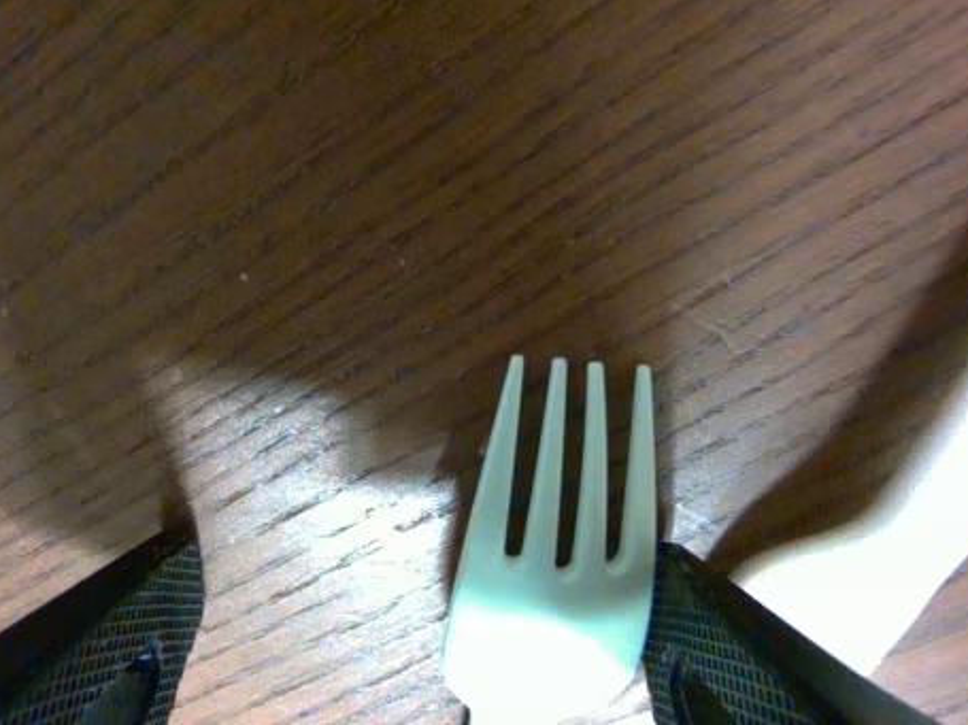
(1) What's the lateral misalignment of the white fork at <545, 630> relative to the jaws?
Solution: Right 1.7 centimeters
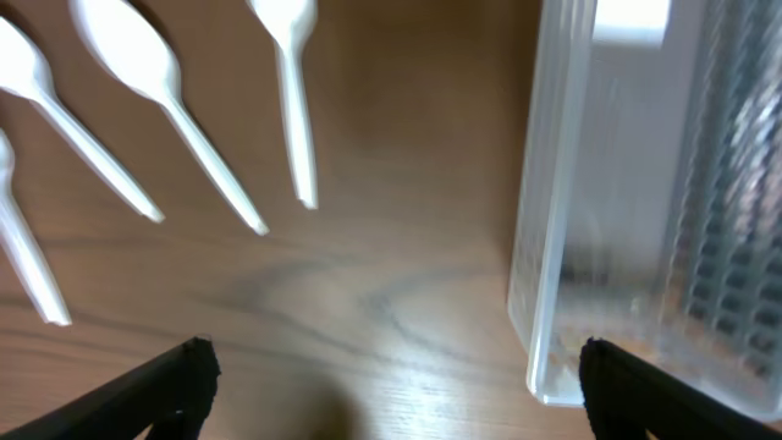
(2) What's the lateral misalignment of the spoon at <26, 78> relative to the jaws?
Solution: Left 23.9 centimeters
